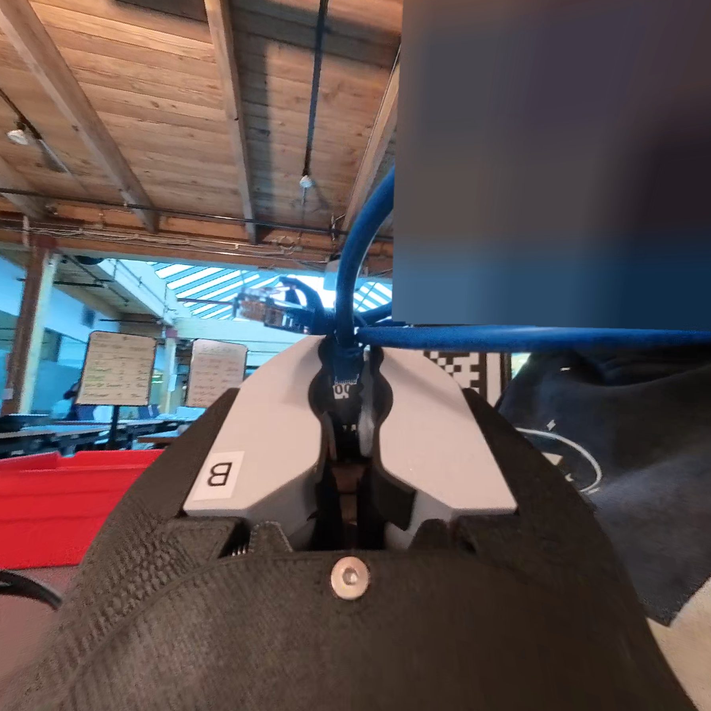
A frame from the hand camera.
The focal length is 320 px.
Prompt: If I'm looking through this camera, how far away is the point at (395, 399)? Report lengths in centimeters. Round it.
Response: Maybe 9 cm.

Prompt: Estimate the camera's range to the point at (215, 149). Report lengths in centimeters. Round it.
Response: Maybe 319 cm.

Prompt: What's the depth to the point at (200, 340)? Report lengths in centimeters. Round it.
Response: About 151 cm.

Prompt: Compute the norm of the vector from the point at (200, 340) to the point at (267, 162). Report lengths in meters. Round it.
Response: Close to 2.69 m.

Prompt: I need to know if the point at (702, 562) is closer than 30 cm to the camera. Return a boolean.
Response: true

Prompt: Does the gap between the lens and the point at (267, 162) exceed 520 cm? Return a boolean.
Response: false

